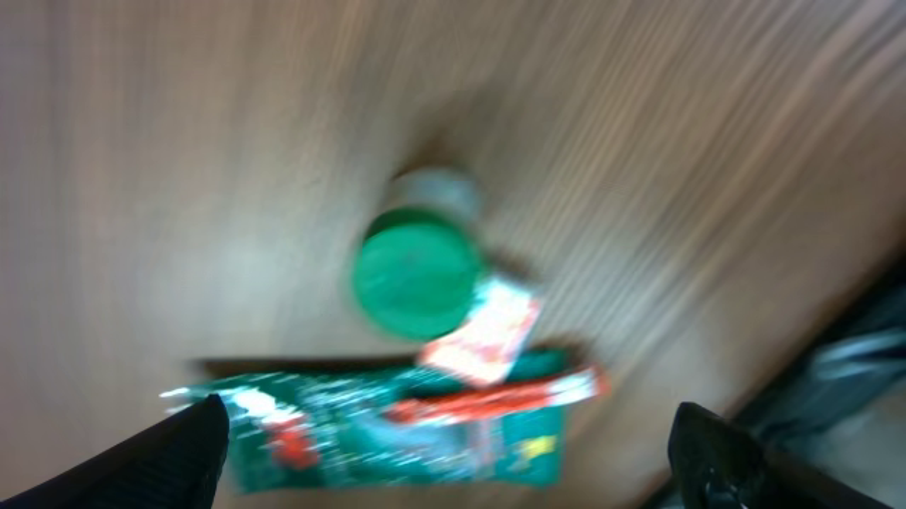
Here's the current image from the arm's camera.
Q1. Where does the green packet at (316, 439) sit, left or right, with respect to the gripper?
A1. left

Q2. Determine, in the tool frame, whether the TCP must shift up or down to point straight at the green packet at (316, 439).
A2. down

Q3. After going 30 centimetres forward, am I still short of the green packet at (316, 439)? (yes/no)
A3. no

